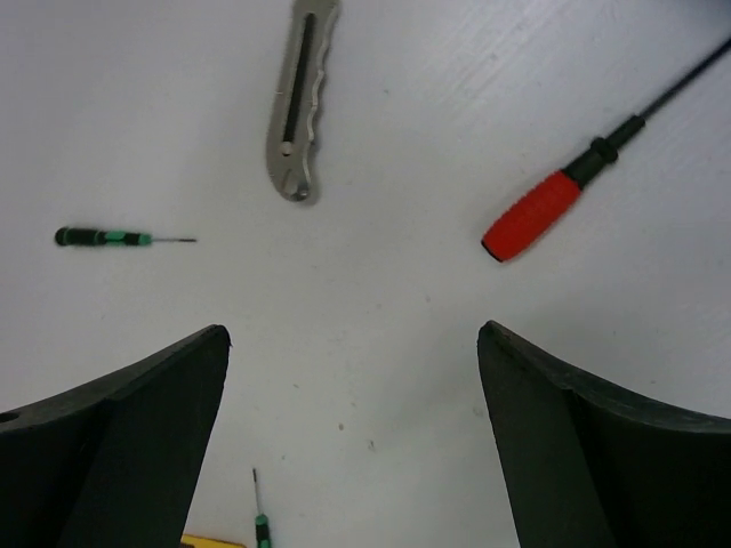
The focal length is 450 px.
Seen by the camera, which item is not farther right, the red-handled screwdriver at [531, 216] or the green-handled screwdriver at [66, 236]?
the green-handled screwdriver

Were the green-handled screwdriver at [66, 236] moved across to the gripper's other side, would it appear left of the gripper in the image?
no

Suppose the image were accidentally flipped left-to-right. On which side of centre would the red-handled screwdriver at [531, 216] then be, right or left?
left

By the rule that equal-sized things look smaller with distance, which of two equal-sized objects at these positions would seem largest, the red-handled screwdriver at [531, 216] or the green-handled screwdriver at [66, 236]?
the red-handled screwdriver

